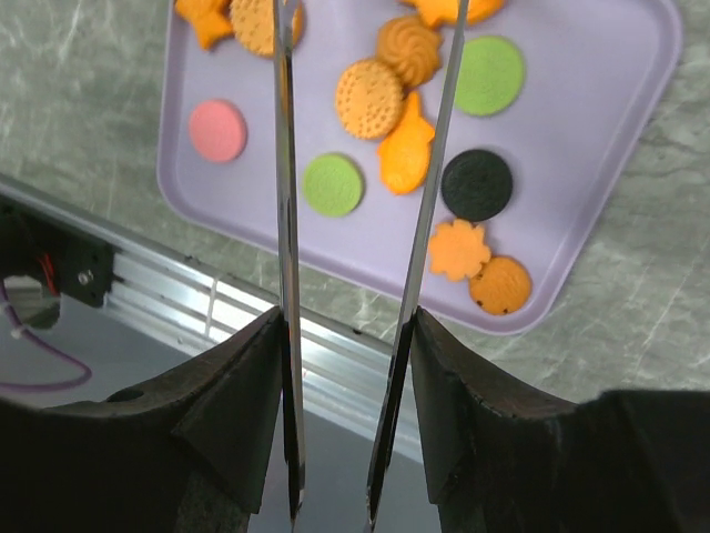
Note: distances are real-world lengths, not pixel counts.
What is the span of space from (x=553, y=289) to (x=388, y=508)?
0.861ft

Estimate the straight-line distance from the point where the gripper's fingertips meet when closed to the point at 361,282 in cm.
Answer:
17.7

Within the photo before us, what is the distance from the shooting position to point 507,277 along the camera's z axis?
295mm

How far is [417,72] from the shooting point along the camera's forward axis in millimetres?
263

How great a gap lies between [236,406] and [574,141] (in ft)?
0.829

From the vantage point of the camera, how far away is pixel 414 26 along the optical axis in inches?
10.09

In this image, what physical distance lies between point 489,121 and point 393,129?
6.0cm

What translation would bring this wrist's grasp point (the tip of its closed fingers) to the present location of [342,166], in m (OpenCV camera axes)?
(-0.009, -0.086, 0.152)

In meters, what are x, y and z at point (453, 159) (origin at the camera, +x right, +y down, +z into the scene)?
(0.057, -0.066, 0.276)

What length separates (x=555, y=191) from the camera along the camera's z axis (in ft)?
0.902

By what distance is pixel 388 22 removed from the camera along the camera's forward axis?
0.862ft

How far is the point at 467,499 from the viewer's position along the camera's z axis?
7.0 centimetres

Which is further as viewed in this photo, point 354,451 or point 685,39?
point 354,451

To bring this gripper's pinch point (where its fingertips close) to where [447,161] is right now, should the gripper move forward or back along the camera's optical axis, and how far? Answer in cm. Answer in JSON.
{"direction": "forward", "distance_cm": 13.6}

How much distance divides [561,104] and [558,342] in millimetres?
162

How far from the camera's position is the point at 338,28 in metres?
0.277

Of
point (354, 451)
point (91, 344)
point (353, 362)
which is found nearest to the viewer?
point (353, 362)

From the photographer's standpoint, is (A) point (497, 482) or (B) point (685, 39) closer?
(A) point (497, 482)

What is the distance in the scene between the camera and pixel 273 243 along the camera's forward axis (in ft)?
1.122

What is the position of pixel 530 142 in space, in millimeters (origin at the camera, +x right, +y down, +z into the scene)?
(104, -75, 269)

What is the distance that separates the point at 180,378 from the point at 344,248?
24.4 cm

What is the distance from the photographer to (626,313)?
292mm

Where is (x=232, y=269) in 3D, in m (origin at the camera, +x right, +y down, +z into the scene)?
(-0.110, 0.004, 0.367)

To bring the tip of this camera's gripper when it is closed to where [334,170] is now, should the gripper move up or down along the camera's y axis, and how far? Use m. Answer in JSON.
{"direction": "up", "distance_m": 0.083}

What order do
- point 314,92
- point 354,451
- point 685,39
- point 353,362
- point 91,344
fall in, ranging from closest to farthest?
point 685,39 → point 314,92 → point 353,362 → point 354,451 → point 91,344

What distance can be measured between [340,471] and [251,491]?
33.5cm
